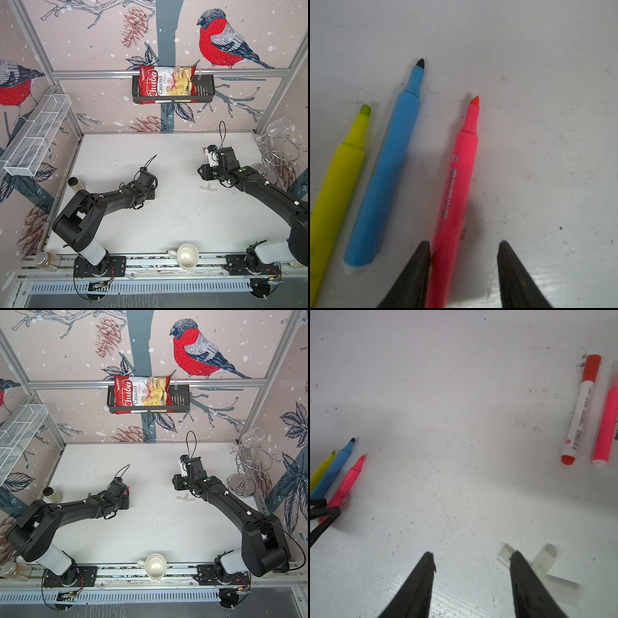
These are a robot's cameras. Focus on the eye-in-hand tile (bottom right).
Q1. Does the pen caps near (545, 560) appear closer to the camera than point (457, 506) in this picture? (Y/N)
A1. Y

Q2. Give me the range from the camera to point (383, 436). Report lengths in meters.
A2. 0.314

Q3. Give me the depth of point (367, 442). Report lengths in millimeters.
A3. 322

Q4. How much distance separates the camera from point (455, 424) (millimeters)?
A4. 276

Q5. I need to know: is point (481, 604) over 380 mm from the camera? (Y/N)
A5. N

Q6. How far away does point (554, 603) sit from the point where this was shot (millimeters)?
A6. 61

